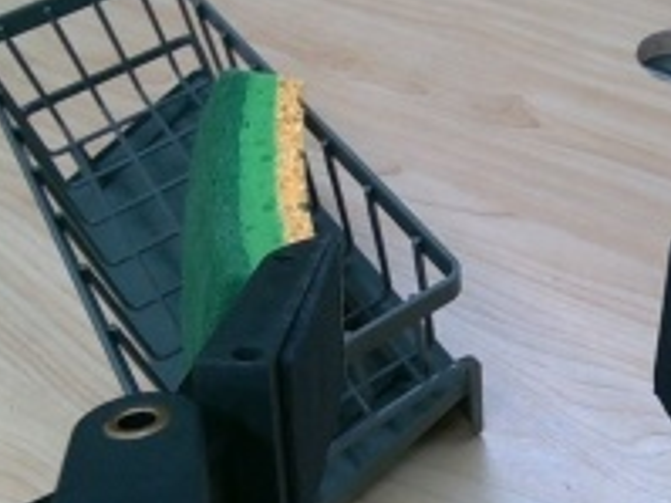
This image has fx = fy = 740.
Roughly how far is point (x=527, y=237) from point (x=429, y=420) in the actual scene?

11.9cm

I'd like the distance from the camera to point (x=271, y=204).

21.6cm

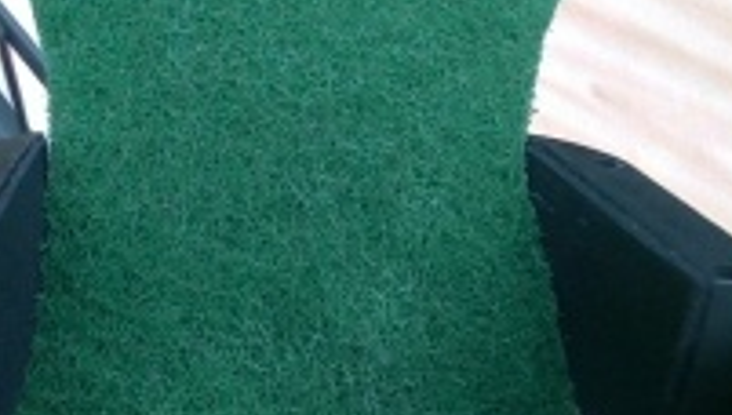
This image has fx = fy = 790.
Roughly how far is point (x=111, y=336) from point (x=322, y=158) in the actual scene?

2.9cm

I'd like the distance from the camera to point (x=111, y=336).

8.0cm

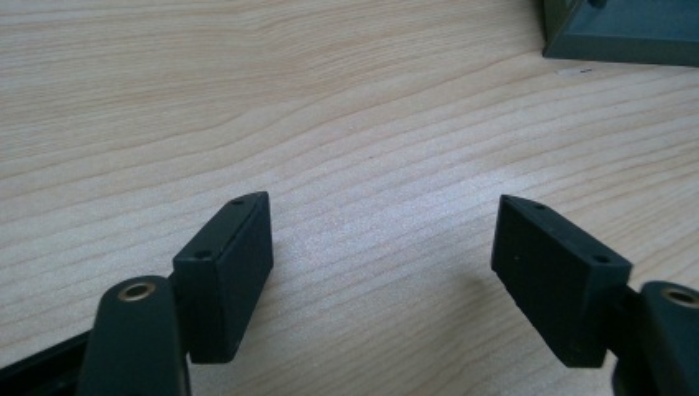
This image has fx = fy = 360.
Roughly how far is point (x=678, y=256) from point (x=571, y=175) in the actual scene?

4.3cm

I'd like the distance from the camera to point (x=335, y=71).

15.5cm

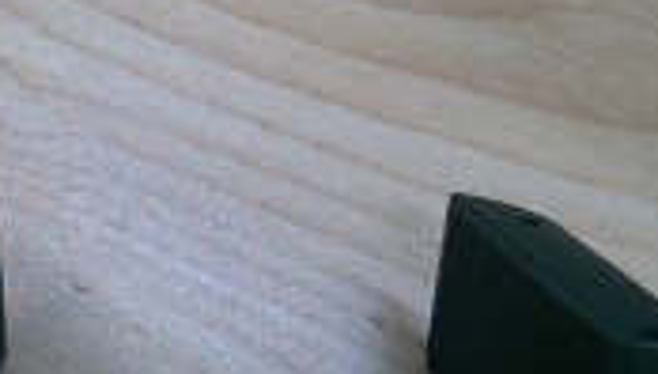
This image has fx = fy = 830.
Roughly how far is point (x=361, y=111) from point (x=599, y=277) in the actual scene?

5.6cm

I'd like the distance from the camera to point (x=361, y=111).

13.0cm

